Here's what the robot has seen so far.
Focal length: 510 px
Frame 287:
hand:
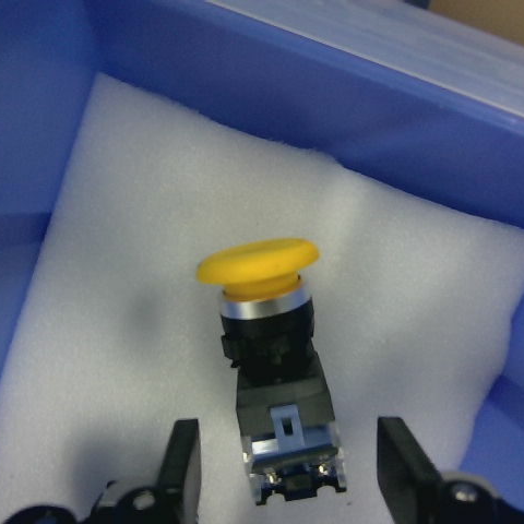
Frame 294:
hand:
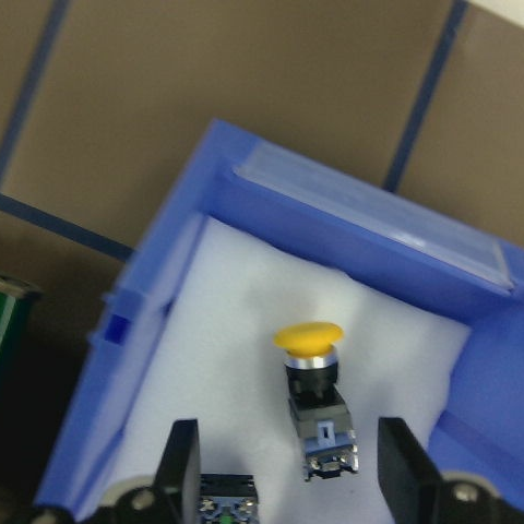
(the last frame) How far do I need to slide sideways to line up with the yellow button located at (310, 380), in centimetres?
2.0 centimetres to the right
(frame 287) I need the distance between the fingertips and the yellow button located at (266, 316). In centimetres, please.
around 4.3 centimetres
